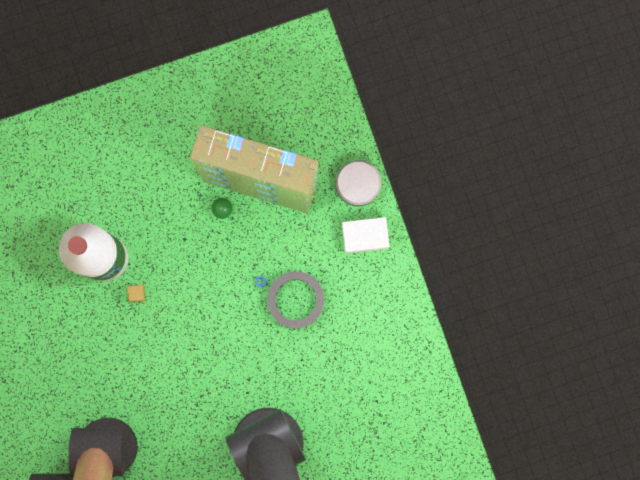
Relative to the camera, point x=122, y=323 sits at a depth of 2.5 m.
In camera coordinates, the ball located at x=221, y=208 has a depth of 2.5 m.
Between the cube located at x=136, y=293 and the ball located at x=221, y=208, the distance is 0.2 m.
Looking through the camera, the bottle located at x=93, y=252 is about 2.3 m away.
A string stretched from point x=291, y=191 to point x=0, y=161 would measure 0.6 m.
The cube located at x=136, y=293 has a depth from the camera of 2.5 m.
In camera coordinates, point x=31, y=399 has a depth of 2.5 m.
